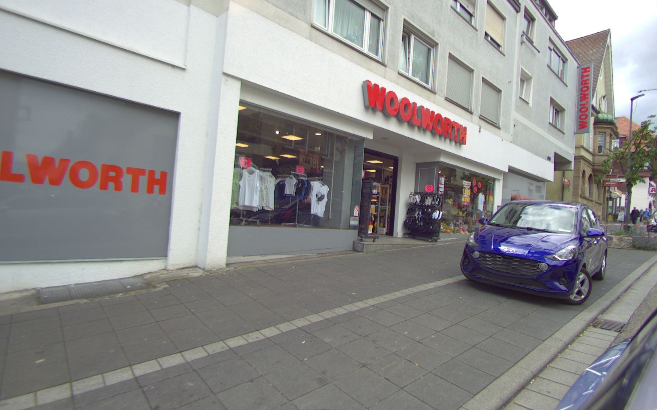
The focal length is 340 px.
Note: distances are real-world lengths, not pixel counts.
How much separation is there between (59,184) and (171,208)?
1558mm

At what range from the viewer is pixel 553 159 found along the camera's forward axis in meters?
17.5

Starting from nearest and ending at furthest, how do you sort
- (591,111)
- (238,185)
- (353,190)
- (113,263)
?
(113,263) → (238,185) → (353,190) → (591,111)

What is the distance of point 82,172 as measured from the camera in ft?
16.4

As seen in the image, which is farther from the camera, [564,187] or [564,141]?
[564,187]

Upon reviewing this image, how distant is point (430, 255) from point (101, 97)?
7.19 meters

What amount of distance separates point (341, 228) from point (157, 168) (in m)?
4.33

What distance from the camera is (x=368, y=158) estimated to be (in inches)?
591

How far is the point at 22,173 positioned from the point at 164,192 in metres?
1.82

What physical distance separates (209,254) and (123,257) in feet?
4.26

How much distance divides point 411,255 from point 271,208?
373cm

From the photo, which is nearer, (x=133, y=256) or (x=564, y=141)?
(x=133, y=256)

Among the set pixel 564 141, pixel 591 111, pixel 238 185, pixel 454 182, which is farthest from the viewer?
pixel 591 111

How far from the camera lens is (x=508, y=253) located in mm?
5152

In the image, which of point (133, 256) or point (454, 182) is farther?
point (454, 182)

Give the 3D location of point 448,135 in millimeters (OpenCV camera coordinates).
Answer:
(3847, -1956, 10528)

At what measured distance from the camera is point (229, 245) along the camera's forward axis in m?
6.33

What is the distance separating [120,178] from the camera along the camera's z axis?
5344 millimetres

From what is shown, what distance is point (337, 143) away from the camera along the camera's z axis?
354 inches

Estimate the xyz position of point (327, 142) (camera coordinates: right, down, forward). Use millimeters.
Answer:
(91, -1534, 9238)

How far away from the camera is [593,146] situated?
24.2 meters

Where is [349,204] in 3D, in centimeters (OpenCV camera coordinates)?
(66, 9, 885)

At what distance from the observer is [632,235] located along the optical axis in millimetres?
11606
